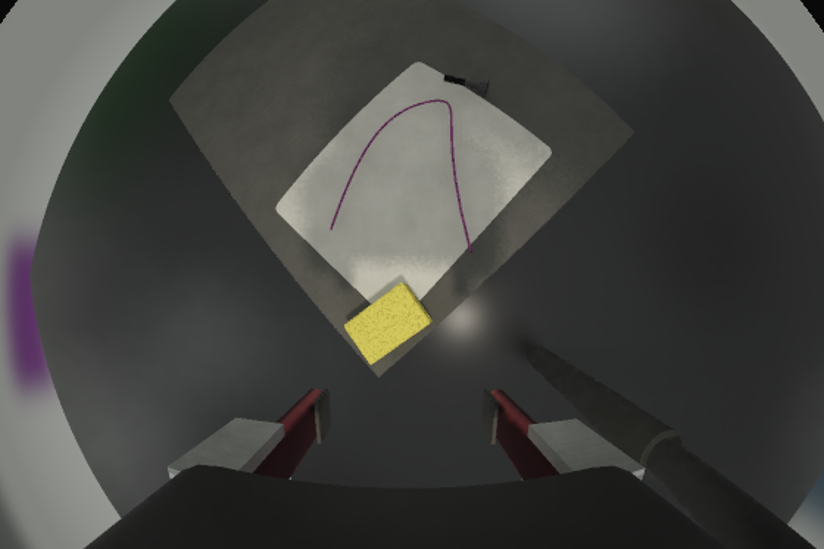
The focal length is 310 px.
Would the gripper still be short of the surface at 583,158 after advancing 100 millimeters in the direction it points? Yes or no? yes
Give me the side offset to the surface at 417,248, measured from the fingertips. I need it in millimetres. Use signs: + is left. -14
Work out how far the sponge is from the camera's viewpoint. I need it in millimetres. 367
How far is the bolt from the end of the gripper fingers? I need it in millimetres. 434
